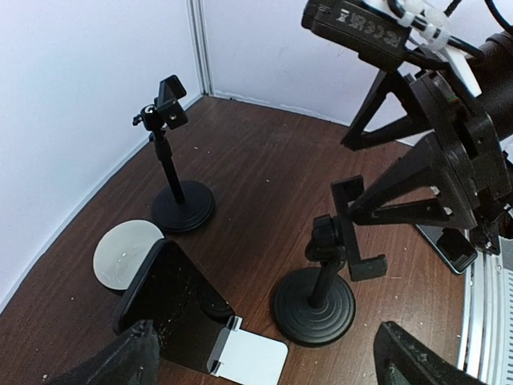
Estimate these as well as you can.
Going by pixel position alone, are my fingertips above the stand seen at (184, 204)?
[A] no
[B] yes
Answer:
[A] no
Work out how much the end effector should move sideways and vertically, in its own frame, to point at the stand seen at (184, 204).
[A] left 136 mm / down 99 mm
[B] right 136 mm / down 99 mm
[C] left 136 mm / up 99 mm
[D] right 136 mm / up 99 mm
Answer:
[A] left 136 mm / down 99 mm
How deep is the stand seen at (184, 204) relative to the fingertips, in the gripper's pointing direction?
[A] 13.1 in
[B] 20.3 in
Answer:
[A] 13.1 in
